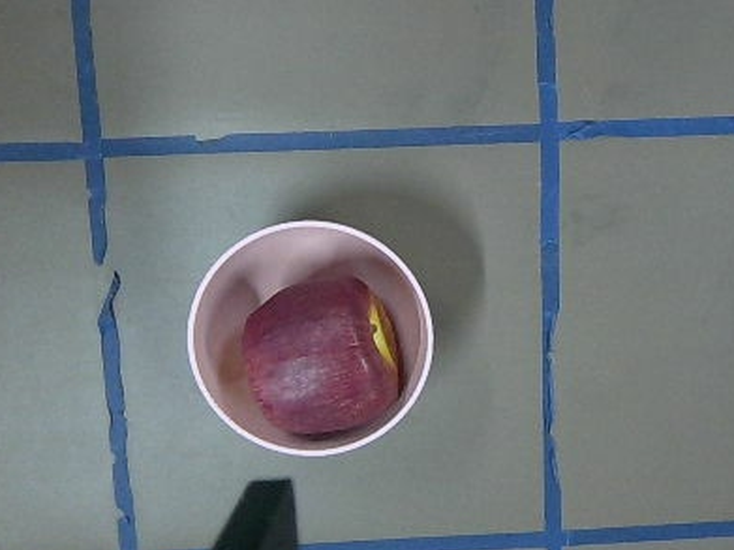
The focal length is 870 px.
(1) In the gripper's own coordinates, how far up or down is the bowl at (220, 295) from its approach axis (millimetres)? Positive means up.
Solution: -28
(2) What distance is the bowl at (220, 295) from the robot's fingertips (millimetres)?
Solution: 312
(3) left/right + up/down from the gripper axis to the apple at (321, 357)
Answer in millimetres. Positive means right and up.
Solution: (-96, -54)
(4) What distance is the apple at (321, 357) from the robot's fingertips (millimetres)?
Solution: 278
